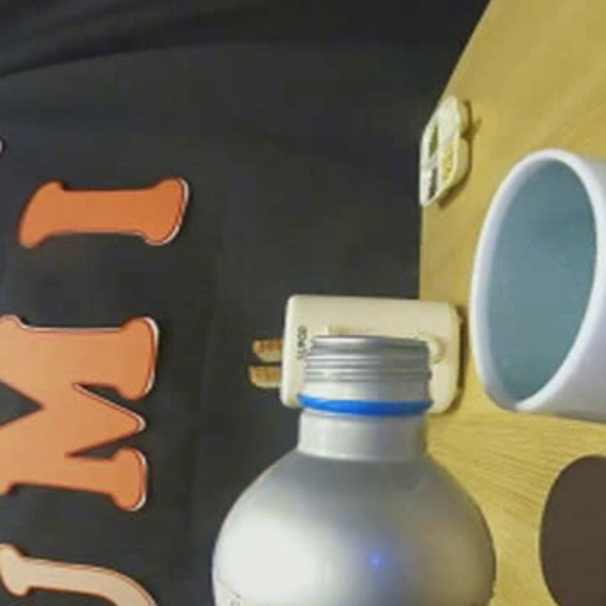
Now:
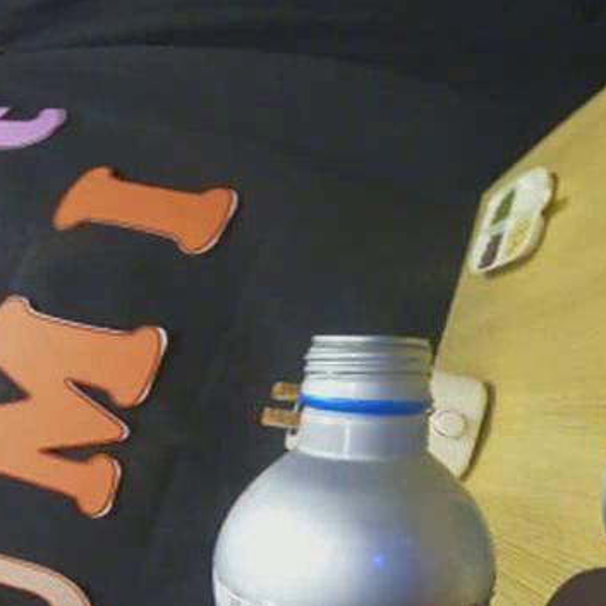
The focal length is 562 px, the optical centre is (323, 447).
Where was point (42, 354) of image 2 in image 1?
[44, 365]
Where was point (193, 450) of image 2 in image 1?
[208, 426]
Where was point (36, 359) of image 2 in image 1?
[41, 370]
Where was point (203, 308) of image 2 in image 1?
[183, 291]
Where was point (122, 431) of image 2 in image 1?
[138, 422]
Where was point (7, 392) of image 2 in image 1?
[22, 406]
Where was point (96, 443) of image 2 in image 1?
[117, 439]
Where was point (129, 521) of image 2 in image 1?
[166, 506]
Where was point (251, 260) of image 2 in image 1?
[216, 238]
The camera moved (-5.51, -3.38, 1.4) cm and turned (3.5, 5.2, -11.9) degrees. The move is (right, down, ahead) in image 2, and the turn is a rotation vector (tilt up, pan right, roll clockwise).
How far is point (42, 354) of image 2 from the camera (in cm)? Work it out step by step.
Match in image 1: (44, 365)
Lens distortion: too large to triangulate
Depth ≈ 77.0 cm
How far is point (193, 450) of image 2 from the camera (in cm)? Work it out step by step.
Match in image 1: (208, 426)
Lens distortion: small
With the camera's turn undone = (208, 426) rotated by (-3.5, -5.2, 11.9) degrees = (158, 431)
Shift in x = 158 - 193 = -35 px
Pixels from centre = 158 - 323 = -165 px
Depth = (focal length × move right - pixels from centre × move ahead) / shift = (562 × (-5.51) - (-165) × 1.4) / (-35) = (-3096.62 - (-231)) / (-35) = -2865.62 / (-35) = 81.9 cm
